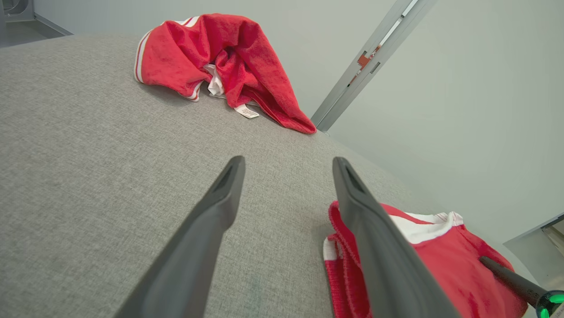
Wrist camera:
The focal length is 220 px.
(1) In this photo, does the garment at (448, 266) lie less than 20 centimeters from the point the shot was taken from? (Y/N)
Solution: N
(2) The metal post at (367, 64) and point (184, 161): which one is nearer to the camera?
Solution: point (184, 161)
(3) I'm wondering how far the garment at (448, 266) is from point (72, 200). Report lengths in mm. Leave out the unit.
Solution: 399
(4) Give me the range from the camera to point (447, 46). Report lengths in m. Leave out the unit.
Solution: 0.544
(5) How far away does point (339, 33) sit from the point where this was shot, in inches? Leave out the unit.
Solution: 22.4
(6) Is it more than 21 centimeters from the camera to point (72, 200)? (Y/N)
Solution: N
